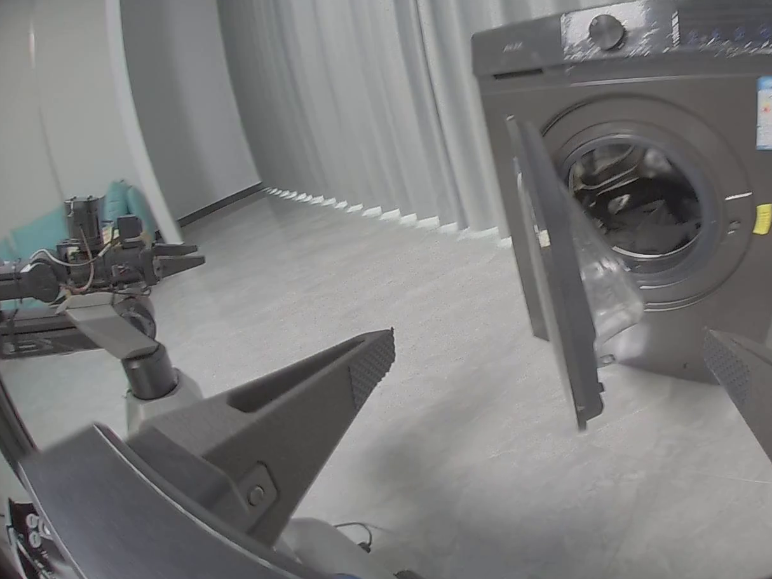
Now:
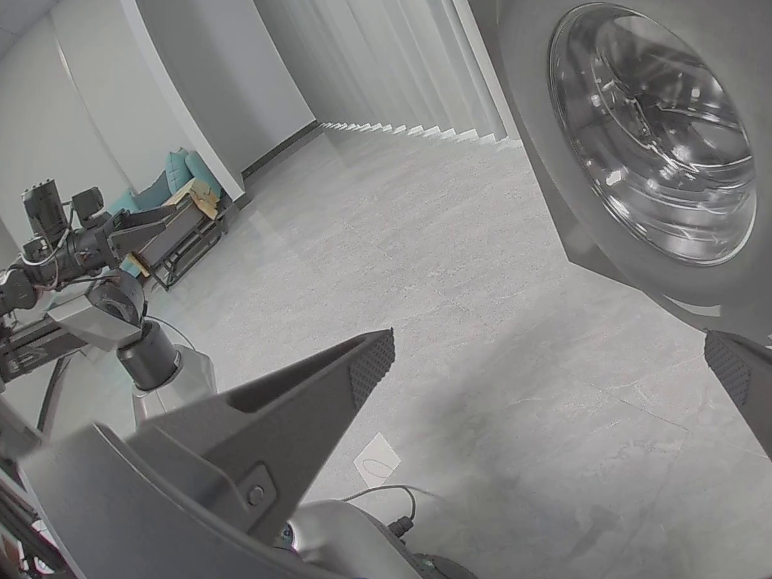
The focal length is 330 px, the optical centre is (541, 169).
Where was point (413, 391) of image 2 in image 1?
[393, 451]
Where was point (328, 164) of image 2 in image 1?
[277, 232]
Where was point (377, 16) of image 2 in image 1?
[358, 99]
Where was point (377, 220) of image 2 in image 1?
[338, 294]
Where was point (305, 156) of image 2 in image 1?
[250, 219]
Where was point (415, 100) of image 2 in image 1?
[379, 183]
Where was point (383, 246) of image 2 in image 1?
[346, 319]
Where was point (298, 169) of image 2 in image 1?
[242, 230]
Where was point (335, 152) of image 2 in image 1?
[281, 220]
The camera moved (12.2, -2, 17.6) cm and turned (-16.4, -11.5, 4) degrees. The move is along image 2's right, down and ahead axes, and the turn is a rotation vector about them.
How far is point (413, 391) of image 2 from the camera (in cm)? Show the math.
Match in image 1: (393, 451)
Lens distortion: too large to triangulate
Depth ≈ 63.8 cm
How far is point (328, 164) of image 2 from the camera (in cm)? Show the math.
Match in image 1: (277, 232)
Lens distortion: too large to triangulate
Depth ≈ 215.3 cm
